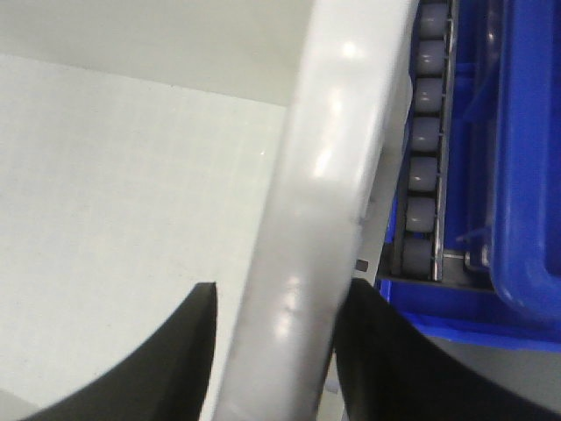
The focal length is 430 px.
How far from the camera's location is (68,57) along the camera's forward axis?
323 millimetres

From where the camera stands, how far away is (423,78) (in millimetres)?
378

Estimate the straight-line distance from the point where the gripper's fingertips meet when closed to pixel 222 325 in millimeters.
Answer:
168

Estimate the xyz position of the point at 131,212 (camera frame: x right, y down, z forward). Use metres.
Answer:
(-0.114, 0.012, 0.331)

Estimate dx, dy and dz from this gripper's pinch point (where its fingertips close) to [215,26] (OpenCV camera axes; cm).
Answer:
(-3.1, -10.9, 8.2)

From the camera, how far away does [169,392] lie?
0.071 metres

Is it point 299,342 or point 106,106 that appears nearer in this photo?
point 299,342

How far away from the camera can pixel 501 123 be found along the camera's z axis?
0.693 ft

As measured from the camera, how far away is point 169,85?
12.69 inches

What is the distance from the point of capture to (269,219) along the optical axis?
8.4 centimetres

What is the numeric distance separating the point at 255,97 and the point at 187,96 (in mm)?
56

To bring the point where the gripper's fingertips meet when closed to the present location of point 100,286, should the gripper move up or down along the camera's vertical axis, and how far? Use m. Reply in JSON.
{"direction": "down", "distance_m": 0.036}

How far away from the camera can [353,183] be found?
8.2 centimetres

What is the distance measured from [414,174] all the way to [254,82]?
164mm

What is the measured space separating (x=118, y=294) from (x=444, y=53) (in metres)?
0.333

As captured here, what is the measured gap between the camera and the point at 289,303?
8.6cm

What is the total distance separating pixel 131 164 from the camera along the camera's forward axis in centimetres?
34.1

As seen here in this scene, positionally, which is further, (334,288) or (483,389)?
(334,288)

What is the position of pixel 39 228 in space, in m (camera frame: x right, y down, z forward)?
(-0.186, 0.025, 0.337)

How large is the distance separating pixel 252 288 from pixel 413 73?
34.2 centimetres

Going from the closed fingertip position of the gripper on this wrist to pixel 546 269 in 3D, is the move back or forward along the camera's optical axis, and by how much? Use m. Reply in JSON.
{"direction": "forward", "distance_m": 0.074}

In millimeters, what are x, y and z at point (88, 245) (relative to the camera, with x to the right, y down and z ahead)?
(-144, 36, 327)

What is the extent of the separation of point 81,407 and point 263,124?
0.263 m

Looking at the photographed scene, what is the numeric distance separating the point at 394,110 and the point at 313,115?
5.07 inches

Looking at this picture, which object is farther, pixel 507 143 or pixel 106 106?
pixel 106 106

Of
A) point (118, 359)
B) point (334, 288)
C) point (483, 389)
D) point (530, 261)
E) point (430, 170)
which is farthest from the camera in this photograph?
point (430, 170)

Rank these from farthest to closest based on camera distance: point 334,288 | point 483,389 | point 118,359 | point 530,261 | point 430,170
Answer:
point 430,170
point 118,359
point 530,261
point 334,288
point 483,389
